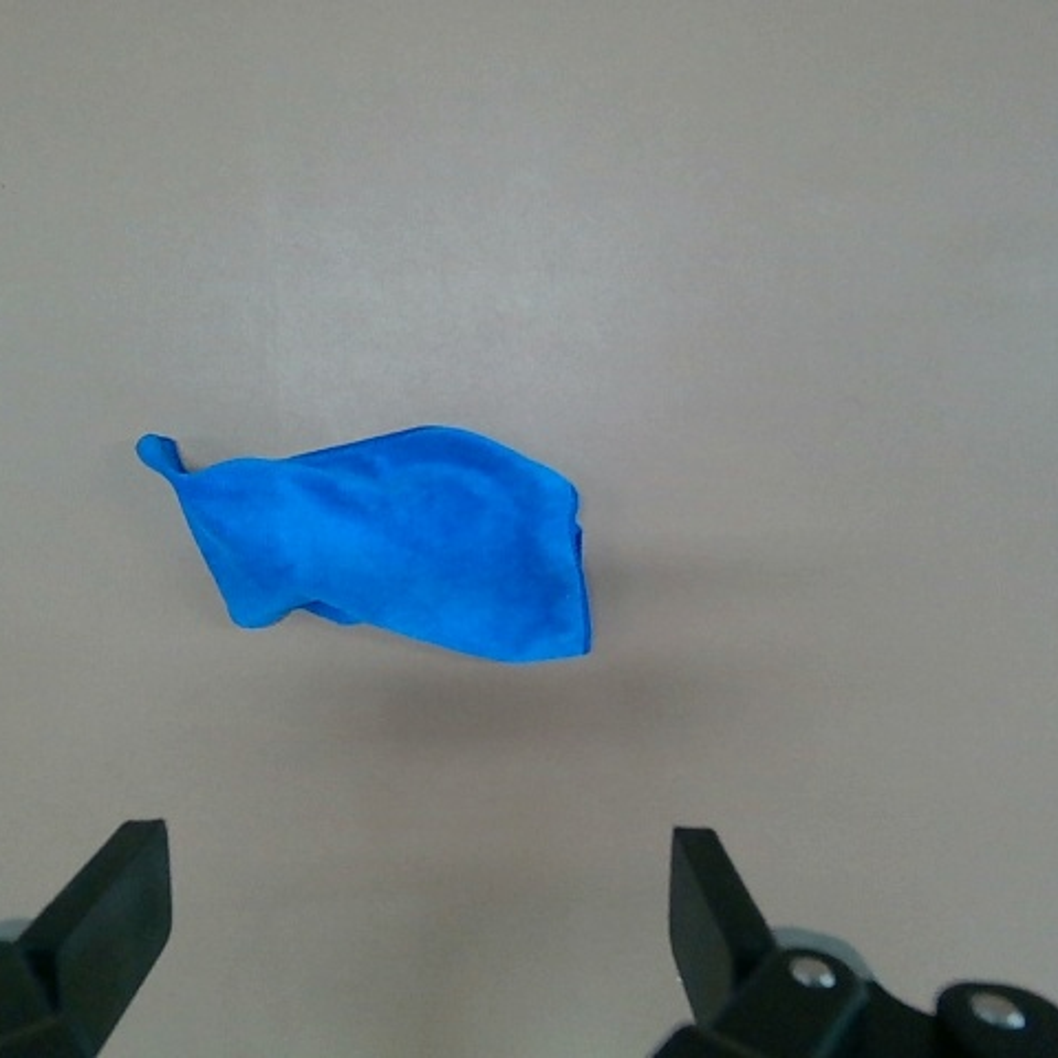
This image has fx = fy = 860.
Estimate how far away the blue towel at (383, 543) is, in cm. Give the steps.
True span ≈ 23.7 cm
Endpoints: (197, 543), (580, 543)
Apparent span = 580 - 197 = 383 px
Distance = focal length × true span / apparent span = 860 × 23.7 / 383 = 53.2 cm
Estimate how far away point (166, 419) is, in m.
0.55
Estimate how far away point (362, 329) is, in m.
0.54
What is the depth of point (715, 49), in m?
0.52
